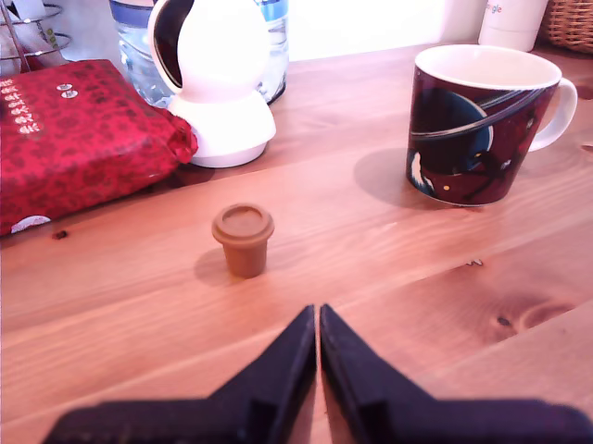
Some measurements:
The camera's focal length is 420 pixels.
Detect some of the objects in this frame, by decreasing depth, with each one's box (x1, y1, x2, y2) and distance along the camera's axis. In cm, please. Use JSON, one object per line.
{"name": "white cup", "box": [478, 0, 548, 52], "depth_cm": 51.3}
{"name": "metal wire rack", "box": [0, 0, 71, 72], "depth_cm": 37.9}
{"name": "clear plastic bottle", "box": [255, 0, 289, 104], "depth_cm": 33.9}
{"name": "clear plastic bottle", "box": [109, 0, 172, 108], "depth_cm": 31.9}
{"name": "red tissue pack", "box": [0, 60, 197, 235], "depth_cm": 24.3}
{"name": "dark red mug", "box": [406, 44, 577, 206], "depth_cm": 22.7}
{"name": "small brown plastic pot", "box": [212, 204, 274, 278], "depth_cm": 19.9}

